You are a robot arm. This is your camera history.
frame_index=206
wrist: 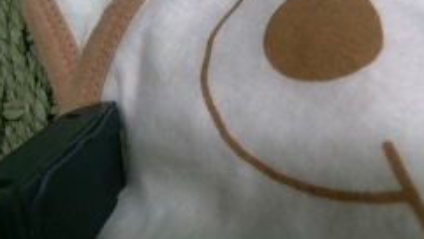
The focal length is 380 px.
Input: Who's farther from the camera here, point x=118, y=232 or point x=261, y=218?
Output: point x=118, y=232
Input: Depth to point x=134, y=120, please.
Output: 93 mm
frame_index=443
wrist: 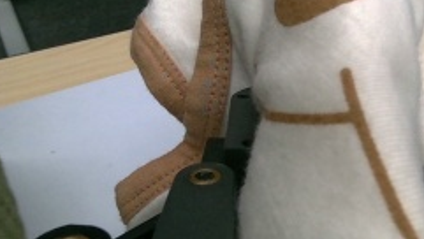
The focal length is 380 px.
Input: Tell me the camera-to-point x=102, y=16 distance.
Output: 1601 mm
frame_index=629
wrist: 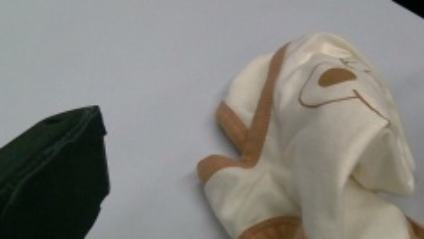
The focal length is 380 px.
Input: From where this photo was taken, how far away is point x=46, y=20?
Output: 308 mm
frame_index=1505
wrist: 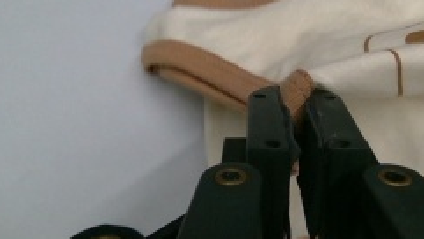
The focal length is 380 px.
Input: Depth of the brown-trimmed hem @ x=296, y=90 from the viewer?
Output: 109 mm
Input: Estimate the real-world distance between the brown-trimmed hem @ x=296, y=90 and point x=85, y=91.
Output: 103 mm
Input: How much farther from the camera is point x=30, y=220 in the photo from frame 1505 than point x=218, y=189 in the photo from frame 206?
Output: 71 mm
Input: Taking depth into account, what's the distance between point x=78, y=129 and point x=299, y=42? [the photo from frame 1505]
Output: 101 mm
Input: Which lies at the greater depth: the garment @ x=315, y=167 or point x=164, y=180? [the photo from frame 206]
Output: point x=164, y=180
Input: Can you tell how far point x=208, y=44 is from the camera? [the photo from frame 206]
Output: 86 mm
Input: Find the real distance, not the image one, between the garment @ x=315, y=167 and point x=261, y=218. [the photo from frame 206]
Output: 14 mm
